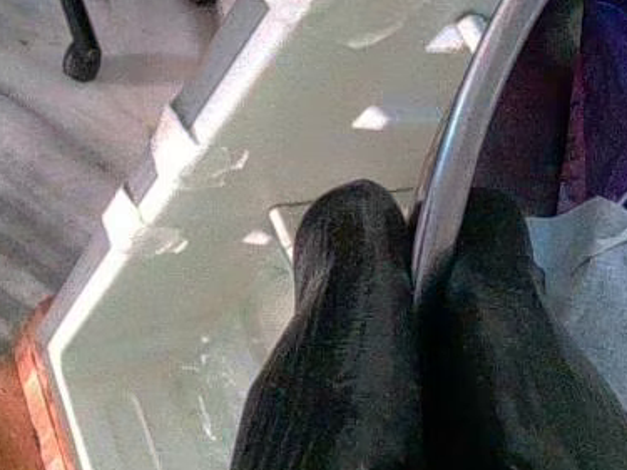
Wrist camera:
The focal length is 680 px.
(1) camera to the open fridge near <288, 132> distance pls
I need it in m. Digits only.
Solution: 0.327
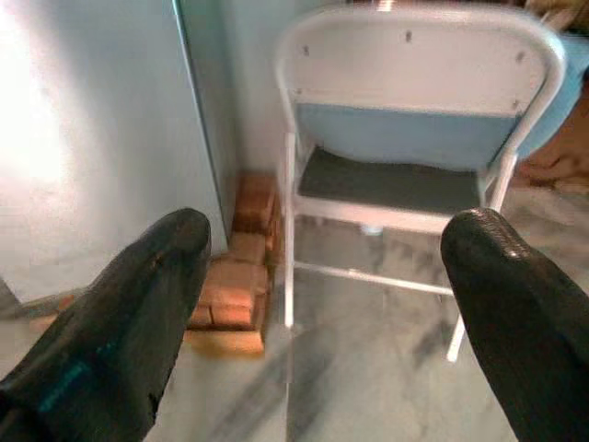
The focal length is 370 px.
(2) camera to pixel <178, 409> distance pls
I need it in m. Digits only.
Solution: 0.844
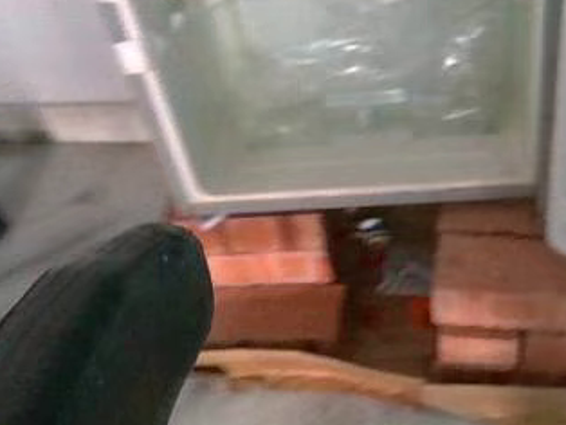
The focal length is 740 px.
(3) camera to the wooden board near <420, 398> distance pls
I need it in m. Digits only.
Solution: 0.865
